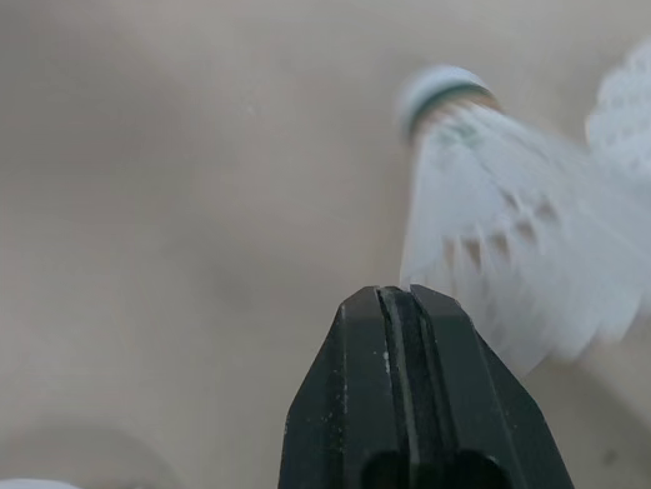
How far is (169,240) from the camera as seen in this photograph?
0.432 feet

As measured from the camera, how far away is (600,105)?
14.7 cm

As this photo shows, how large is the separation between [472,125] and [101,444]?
0.113 m

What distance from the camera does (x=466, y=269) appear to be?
11.3 cm

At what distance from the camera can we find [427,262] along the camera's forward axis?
114mm

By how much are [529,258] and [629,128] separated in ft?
0.186

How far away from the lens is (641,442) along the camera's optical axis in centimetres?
9.7

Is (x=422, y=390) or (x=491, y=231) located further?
(x=491, y=231)

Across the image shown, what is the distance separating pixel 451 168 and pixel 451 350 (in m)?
0.066

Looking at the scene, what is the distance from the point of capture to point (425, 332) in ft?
0.232

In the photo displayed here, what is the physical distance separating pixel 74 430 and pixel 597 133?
0.153 m

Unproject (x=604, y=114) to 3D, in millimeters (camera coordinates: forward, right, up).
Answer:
(140, 82, 38)

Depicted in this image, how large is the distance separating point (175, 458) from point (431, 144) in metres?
0.094

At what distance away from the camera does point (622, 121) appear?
135mm

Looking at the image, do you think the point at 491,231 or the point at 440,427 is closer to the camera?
the point at 440,427

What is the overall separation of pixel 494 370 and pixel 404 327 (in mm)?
15

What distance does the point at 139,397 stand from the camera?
0.109 metres

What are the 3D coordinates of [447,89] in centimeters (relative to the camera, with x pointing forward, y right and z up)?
(12.9, 3.3, 4.1)

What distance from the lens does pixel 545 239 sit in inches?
4.50

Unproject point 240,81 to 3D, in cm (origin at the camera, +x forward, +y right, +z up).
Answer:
(16.5, -2.8, 5.4)
